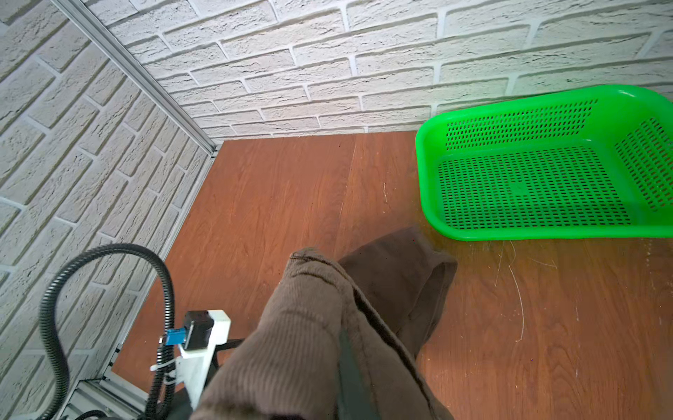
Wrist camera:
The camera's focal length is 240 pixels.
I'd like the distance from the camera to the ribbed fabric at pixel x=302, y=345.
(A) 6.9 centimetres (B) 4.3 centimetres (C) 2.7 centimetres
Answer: (A)
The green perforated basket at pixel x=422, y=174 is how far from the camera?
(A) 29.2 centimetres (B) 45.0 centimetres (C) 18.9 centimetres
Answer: (B)
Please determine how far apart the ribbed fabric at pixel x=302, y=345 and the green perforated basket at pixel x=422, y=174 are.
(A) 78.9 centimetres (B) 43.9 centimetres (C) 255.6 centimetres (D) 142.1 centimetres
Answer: (B)
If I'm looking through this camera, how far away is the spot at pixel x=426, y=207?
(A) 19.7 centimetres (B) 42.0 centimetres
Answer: (B)
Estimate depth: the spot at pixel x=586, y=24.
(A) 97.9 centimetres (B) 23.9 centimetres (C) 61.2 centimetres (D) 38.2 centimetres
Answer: (D)
